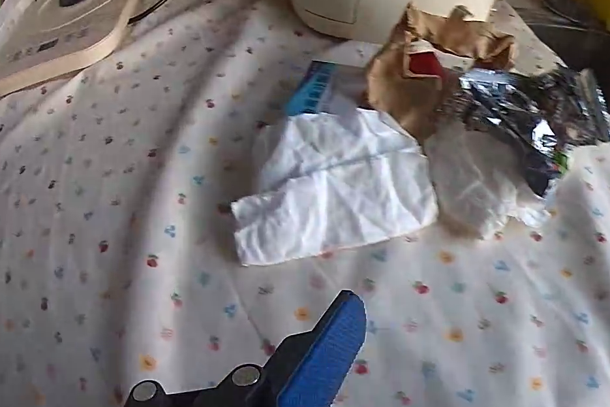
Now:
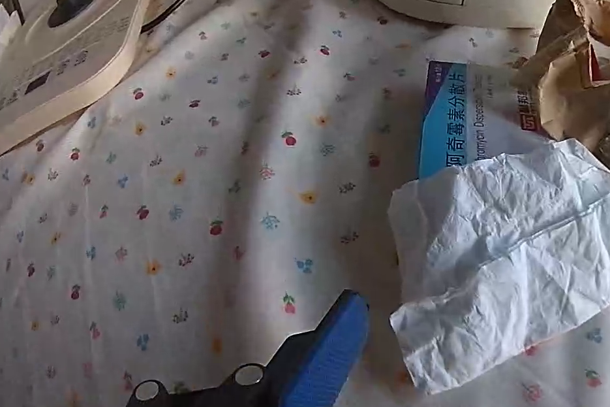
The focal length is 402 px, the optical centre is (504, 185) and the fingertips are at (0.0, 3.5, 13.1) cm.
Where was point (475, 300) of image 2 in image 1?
[284, 201]
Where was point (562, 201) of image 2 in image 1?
[358, 147]
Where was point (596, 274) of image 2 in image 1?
[382, 206]
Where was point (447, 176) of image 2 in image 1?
[284, 122]
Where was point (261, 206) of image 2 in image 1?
[181, 140]
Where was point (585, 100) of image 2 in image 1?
[405, 88]
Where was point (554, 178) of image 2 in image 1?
[356, 131]
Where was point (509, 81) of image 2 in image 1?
[361, 75]
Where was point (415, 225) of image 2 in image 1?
[262, 153]
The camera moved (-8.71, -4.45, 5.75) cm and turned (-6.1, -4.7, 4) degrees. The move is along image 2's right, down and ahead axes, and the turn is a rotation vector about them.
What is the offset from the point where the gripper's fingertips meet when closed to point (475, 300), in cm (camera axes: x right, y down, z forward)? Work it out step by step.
Match in image 1: (284, 201)
Lens distortion: too large to triangulate
Depth ≈ 13.5 cm
Right of the camera = (x − centre x) × depth ÷ focal length = (475 − 504) × 13.5 ÷ 402 = -1.0 cm
Down from the camera = (y − centre y) × depth ÷ focal length = (300 − 185) × 13.5 ÷ 402 = 3.9 cm
Offset = (right, down, depth) − fingertips = (-1.0, 3.9, 13.5) − (0.0, 3.5, 13.1) = (-1.0, 0.4, 0.4) cm
Between the fingers? yes
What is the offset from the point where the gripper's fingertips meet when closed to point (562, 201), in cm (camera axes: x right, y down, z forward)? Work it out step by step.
Match in image 1: (358, 147)
Lens distortion: small
Corrected for the turn = (358, 147) rotated by (6.1, 4.7, -4) degrees = (389, 114)
Shift in x = 389 − 562 = -173 px
Pixels from centre = 389 − 504 = -115 px
Depth = (focal length × move right − pixels from centre × move ahead) ÷ shift = (402 × (-8.71) − (-115) × 5.75) ÷ (-173) = (-3501.42 − (-661.25)) ÷ (-173) = -2840.17 ÷ (-173) = 16.4 cm
Right of the camera = (x − centre x) × depth ÷ focal length = (562 − 504) × 16.4 ÷ 402 = 2.4 cm
Down from the camera = (y − centre y) × depth ÷ focal length = (201 − 185) × 16.4 ÷ 402 = 0.7 cm
Offset = (right, down, depth) − fingertips = (2.4, 0.7, 16.4) − (0.0, 3.5, 13.1) = (2.4, -2.8, 3.3) cm
Between the fingers? no
